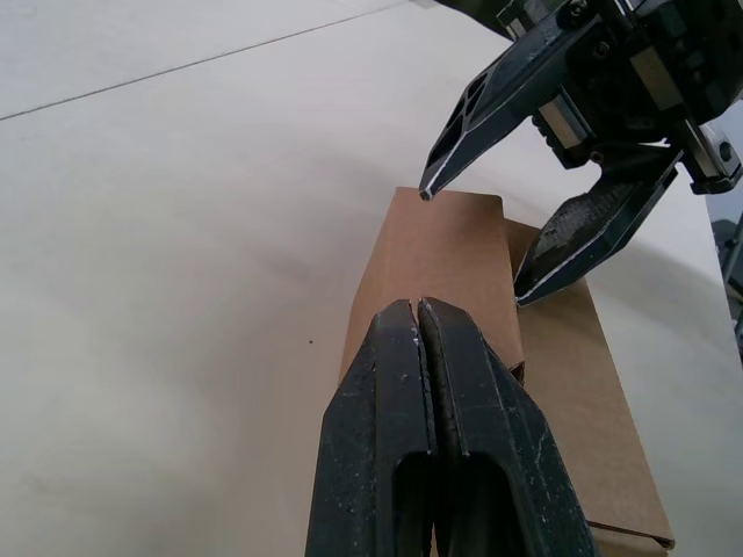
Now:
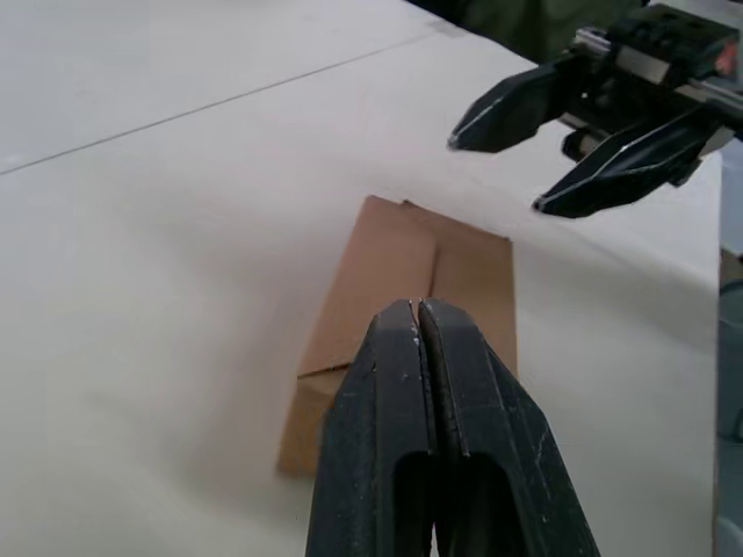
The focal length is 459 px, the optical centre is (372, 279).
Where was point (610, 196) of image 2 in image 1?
moved
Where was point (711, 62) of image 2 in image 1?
out of view
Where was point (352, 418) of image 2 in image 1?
on the gripper
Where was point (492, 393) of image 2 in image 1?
on the gripper
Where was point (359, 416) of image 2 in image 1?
on the gripper
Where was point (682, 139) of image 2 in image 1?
moved
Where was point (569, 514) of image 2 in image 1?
on the gripper
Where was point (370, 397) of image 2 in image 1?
on the gripper
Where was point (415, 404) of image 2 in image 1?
on the gripper
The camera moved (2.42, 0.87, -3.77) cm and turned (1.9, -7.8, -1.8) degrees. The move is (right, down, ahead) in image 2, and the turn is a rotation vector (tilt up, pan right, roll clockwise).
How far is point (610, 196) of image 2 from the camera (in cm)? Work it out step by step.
Match in image 1: it moved, so can't triangulate
Depth by eye ≈ 15.1 cm
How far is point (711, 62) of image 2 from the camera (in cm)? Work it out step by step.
Match in image 1: out of view, so can't triangulate
Depth by eye ≈ 16.9 cm
